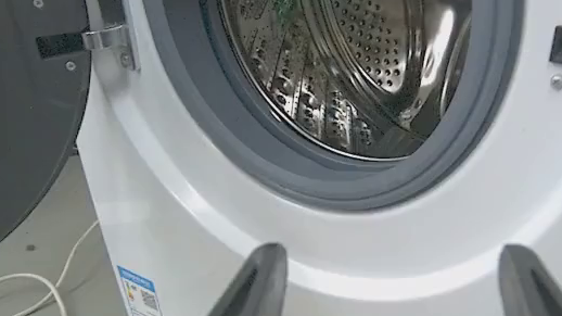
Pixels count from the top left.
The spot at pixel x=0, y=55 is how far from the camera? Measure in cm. 49.8 centimetres
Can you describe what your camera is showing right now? A white front-loading washing machine stands with its round door open, showing the shiny drum inside, with a white cable on the floor to the left and two dark gripper fingers at the bottom edge.
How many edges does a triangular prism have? Nine edges.
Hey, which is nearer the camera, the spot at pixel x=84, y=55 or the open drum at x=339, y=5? the spot at pixel x=84, y=55
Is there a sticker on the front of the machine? Yes, near the lower left.
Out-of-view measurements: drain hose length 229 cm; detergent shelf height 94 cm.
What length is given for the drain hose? The drain hose is listed as 229 cm long.
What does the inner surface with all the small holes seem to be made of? Shiny metal, likely stainless steel.
